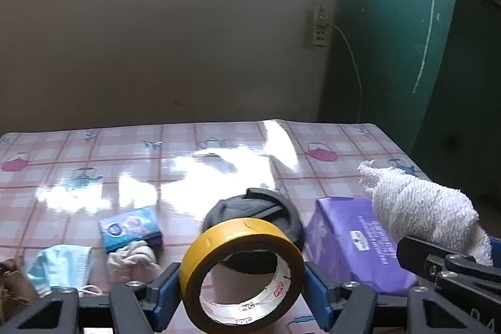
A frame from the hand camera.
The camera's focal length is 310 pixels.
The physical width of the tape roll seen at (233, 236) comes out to 5.2 cm.
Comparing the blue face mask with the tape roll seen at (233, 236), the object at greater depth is the blue face mask.
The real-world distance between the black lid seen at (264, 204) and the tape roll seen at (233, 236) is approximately 14.3 cm.
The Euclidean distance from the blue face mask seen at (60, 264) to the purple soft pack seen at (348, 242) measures 30.2 cm.
